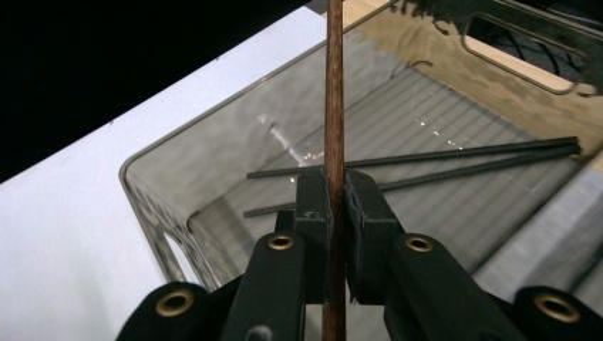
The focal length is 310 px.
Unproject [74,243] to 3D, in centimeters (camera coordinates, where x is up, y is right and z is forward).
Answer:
(-5.7, -17.5, 23.7)

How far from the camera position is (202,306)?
0.05 m

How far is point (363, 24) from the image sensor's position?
21.6 cm

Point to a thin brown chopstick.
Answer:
(334, 107)

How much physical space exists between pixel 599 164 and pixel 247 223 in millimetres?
242

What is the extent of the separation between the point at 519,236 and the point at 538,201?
2.9 cm

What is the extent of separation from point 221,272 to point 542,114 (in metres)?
0.25

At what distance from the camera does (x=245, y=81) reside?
30.4 cm

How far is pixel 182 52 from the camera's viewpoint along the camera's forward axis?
0.39 m

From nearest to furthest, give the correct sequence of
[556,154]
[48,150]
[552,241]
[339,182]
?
[339,182], [552,241], [556,154], [48,150]

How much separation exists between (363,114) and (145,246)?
0.20 metres

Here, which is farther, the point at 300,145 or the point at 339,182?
the point at 300,145

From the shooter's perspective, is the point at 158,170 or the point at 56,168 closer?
the point at 158,170

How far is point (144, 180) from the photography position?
18.2cm

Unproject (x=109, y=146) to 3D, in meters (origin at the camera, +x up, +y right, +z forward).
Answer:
(0.022, -0.177, 0.285)

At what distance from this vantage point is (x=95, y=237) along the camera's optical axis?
237 millimetres

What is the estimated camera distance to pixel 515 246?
18.9 cm

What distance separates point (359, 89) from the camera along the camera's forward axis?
26.2 cm
